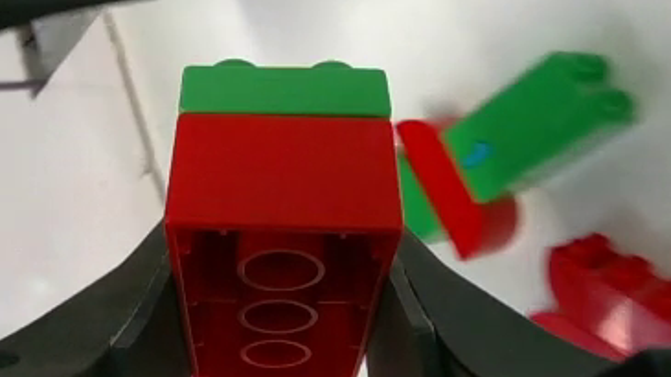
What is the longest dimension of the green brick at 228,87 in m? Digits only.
0.03
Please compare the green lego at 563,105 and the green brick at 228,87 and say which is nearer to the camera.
green brick
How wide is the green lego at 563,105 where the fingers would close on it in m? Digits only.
0.03
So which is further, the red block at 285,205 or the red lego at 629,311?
red lego
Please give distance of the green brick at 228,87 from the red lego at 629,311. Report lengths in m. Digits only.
0.19
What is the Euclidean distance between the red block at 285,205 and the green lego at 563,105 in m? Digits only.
0.18
